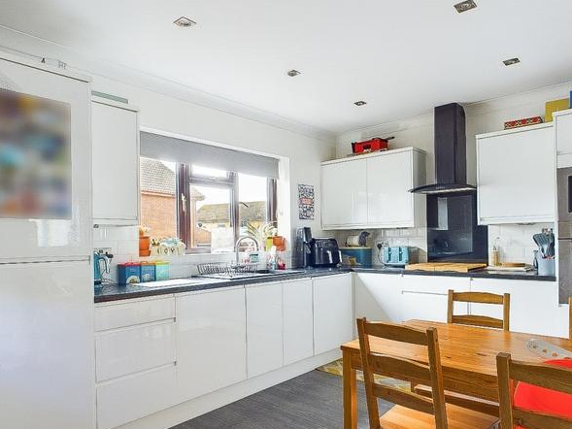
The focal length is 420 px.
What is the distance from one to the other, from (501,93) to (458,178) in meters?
0.82

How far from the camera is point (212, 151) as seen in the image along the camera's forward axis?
13.2ft

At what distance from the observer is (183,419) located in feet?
9.38

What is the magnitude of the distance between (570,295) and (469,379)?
2.10 m

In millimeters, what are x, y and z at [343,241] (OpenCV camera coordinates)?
(705, 346, 5105)

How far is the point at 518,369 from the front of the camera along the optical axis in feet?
3.66

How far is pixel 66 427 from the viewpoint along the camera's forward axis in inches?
87.3

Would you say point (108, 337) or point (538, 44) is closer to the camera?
point (108, 337)

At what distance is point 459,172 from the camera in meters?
4.00

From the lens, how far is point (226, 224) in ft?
13.8

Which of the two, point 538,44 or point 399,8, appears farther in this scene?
point 538,44

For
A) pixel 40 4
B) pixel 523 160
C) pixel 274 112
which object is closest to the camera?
pixel 40 4

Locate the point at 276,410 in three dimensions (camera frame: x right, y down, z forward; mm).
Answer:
(-68, 1449, 2997)

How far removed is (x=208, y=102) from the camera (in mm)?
3873

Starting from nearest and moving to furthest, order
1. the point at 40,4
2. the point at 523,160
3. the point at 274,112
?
the point at 40,4, the point at 523,160, the point at 274,112

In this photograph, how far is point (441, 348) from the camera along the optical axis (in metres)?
1.78

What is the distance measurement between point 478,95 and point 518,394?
3274mm

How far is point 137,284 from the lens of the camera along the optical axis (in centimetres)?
305

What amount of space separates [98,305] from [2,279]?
513 mm

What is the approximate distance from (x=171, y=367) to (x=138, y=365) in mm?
244

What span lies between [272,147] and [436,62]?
1.86m

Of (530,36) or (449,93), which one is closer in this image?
(530,36)

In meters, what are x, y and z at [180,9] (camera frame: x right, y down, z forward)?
(-0.58, -1.12, 2.44)
